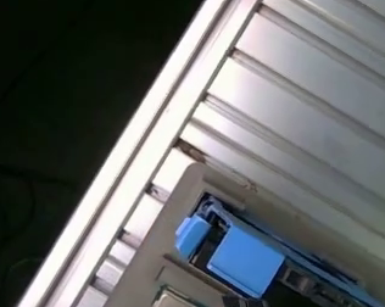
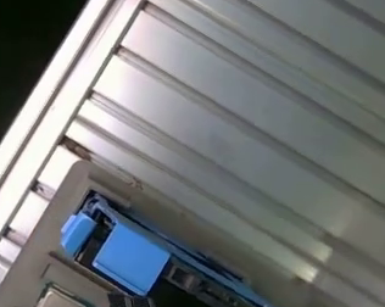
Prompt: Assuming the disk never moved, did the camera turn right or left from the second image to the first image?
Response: Left

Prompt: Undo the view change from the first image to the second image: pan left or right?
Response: Left

